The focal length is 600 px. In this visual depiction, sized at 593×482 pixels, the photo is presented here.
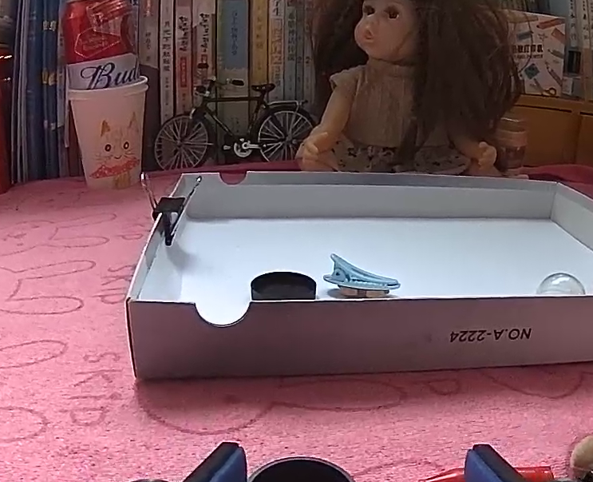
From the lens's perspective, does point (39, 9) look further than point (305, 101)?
No

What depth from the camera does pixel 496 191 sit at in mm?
459

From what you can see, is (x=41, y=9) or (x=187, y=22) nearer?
(x=41, y=9)

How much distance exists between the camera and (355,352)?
0.778 feet

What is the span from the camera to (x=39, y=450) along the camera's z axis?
19.2 cm

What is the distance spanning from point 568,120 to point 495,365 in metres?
0.500

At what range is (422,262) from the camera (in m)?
0.364

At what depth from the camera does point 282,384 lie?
0.236 metres

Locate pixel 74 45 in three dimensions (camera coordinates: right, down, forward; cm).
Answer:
(-20.1, -17.8, 49.2)

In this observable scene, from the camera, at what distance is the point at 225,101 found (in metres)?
0.618

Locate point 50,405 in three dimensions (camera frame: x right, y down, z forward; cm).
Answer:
(-10.0, 6.3, 21.8)

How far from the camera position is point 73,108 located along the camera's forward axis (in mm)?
519

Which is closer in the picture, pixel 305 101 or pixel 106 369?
pixel 106 369

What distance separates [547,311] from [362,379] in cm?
8.5

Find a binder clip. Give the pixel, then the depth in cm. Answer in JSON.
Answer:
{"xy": [168, 213], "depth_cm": 34.0}

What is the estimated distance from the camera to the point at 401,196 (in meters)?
0.454

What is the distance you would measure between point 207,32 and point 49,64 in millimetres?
167

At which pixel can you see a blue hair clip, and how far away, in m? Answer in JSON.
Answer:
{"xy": [361, 276], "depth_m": 0.309}

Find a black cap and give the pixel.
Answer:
(284, 286)

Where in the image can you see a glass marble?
[561, 286]

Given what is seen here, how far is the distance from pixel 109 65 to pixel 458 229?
0.331 meters

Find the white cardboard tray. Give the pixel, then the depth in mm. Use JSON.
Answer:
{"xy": [428, 332], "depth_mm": 236}
